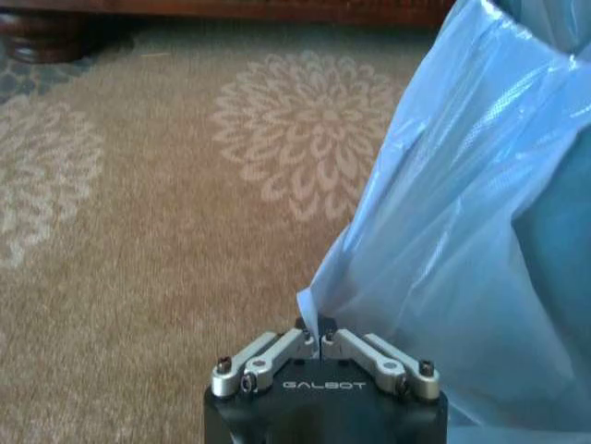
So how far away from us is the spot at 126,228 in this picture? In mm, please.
385

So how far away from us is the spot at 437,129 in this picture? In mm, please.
149

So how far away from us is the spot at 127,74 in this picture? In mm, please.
597

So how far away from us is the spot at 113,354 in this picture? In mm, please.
296

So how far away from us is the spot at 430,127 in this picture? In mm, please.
151

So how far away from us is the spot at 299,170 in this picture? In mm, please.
487

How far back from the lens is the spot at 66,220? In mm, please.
383

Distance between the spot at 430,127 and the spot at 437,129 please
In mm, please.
3

